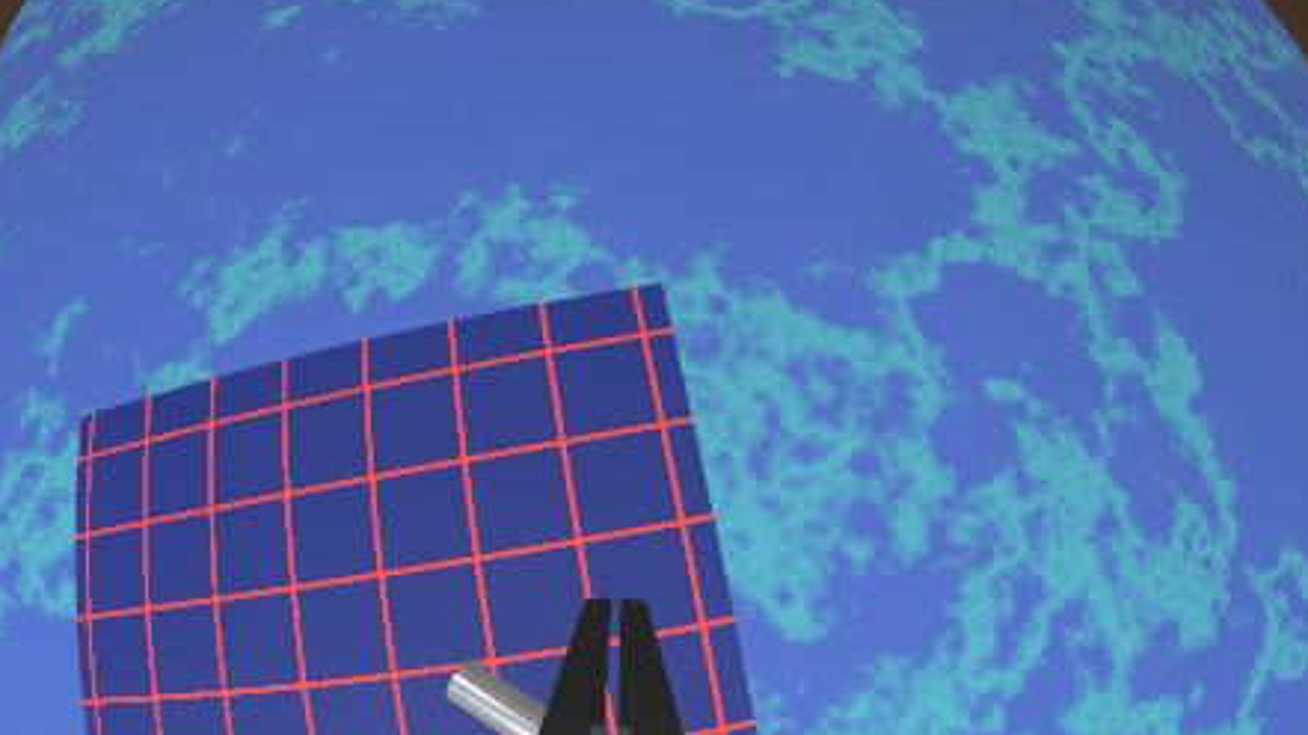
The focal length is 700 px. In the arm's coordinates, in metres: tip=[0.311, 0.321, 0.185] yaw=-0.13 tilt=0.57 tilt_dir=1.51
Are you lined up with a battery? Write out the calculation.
Battery: at (502, 706)
Going straight down, the gripper lands at: (626, 628)
Error right in the picture ≈ -0.035 m
Error up in the picture ≈ -0.025 m
Picture right, in the arm's axes = (cos(yaw), sin(yaw)) = (cos(-0.13), sin(-0.13)) = (0.992, -0.130)
Picture up, in the arm's axes = (-sin(yaw), cos(yaw)) = (0.130, 0.992)
Move = error right × picture right + error up × picture up = -0.035 × (0.992, -0.130) + (-0.025) × (0.130, 0.992) = (-0.038, -0.020) m
Goal = tip + move = (0.311, 0.321) + (-0.038, -0.020) = (0.273, 0.301) m
Distance to move = √((-0.038)² + (-0.020)²) = 0.043 m
Lined up (within 0.02 m)? 0.043 ≥ 0.02, so no
